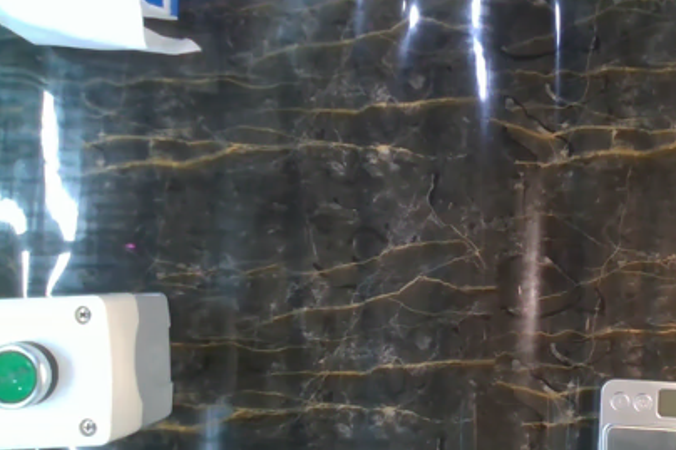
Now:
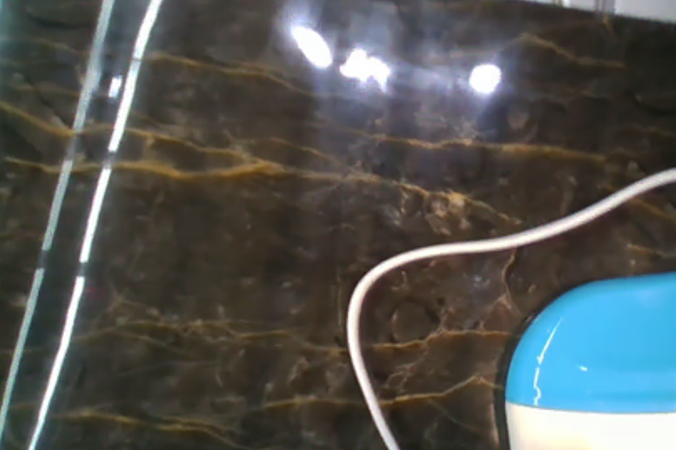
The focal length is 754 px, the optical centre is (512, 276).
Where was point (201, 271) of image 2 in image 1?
[667, 220]
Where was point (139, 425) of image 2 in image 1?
[646, 333]
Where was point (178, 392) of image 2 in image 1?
[668, 306]
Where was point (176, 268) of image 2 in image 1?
[650, 220]
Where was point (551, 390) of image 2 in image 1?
out of view
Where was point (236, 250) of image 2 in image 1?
out of view
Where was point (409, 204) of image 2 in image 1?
out of view
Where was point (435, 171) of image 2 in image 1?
out of view
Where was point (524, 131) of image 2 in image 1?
out of view
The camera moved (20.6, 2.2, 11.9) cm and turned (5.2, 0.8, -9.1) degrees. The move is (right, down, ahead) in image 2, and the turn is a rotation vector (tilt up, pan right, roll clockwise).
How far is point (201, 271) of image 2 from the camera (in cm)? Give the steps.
Same point in image 1: (667, 220)
Lens distortion: small
Corrected for the turn = (667, 220) rotated by (-5.2, -0.8, 9.1) degrees = (657, 313)
Disparity in x = 657 - 201 = 456 px
Pixels from centre = 657 - 512 = 145 px
Depth = (focal length * move right - pixels from centre * move ahead) / disparity = (754 * 20.6 - 145 * 11.9) / 456 = (15532.4 - 1725.5) / 456 = 13806.9 / 456 = 30.3 cm
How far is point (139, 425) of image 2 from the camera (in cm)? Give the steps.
Same point in image 1: (646, 333)
Lens distortion: small
Corrected for the turn = (646, 333) rotated by (-5.2, -0.8, 9.1) degrees = (621, 422)
Disparity in x = 621 - 139 = 482 px
Pixels from centre = 621 - 512 = 109 px
Depth = (focal length * move right - pixels from centre * move ahead) / disparity = (754 * 20.6 - 109 * 11.9) / 482 = (15532.4 - 1297.1) / 482 = 14235.3 / 482 = 29.5 cm
